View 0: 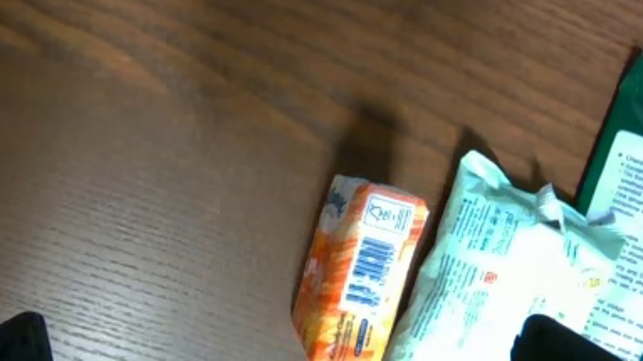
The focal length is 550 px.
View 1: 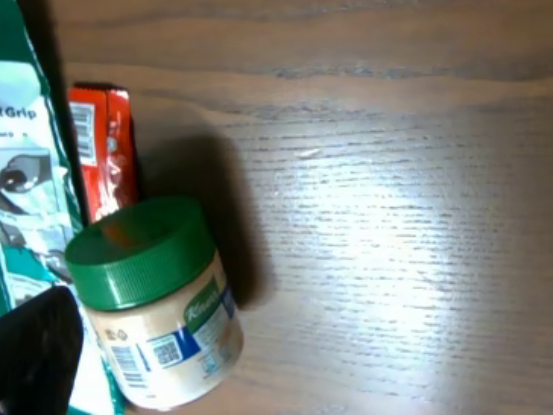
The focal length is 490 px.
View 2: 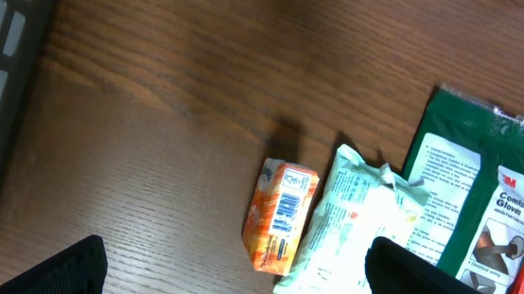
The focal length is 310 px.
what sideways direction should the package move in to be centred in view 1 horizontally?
right
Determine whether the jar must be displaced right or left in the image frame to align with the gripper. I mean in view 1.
right
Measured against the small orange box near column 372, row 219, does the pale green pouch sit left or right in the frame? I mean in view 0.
right
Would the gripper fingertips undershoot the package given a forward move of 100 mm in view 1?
yes
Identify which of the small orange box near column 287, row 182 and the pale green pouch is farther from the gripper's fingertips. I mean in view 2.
the pale green pouch
